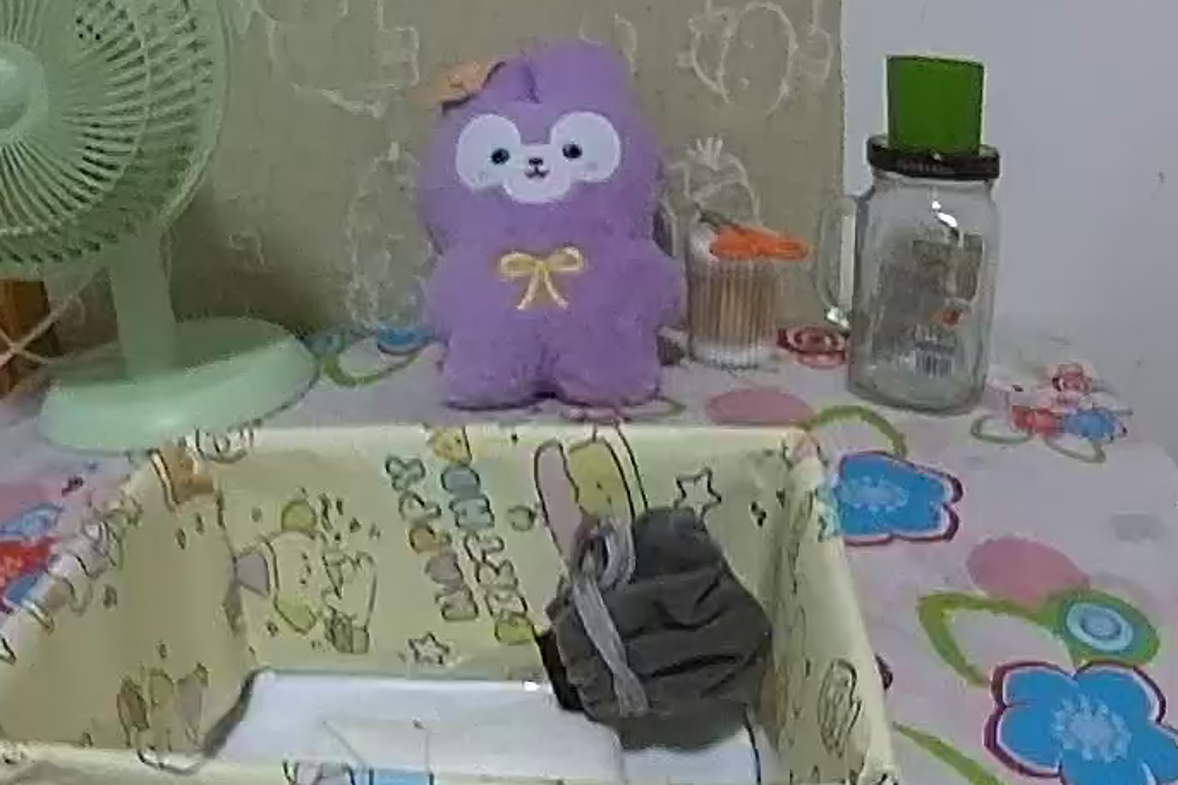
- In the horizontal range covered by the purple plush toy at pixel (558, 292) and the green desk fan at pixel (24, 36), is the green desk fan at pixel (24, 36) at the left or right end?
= left
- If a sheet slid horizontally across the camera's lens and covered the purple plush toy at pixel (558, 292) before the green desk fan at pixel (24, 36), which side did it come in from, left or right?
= right
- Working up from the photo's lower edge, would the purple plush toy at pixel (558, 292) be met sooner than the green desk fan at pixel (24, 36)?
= yes
